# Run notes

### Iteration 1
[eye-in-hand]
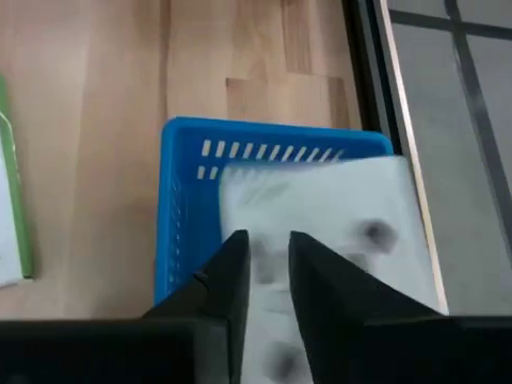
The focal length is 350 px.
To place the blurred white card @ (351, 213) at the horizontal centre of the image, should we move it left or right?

Left

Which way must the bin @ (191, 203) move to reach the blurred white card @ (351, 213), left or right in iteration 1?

Right


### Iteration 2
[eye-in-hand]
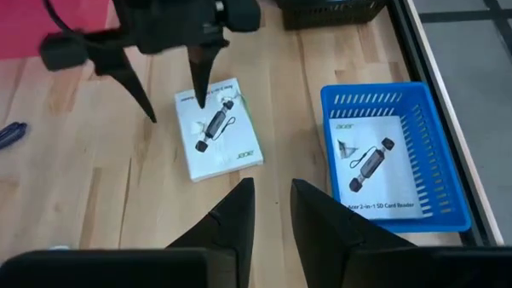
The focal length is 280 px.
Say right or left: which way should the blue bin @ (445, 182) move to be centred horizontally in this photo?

Left

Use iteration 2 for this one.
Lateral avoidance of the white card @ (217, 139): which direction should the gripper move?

Right

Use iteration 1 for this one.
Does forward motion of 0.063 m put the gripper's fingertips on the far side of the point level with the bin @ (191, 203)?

No

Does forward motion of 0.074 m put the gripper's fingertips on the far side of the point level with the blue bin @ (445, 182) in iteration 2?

No

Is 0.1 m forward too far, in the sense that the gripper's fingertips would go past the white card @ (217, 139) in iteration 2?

No

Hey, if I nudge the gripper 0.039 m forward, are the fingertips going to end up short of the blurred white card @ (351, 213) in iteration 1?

Yes

